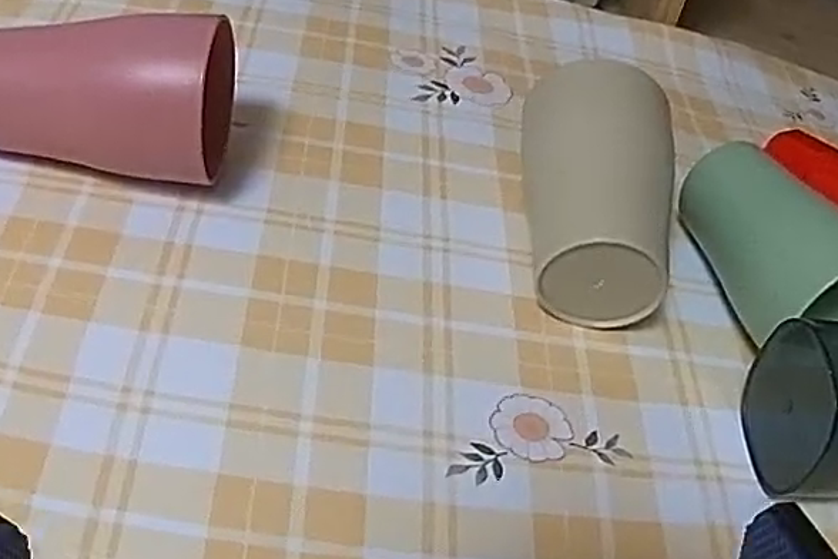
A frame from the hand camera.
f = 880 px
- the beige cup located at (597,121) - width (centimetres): 6.1
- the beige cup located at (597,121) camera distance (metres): 0.359
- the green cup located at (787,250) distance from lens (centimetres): 33.2
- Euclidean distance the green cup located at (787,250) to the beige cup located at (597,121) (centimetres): 9.6
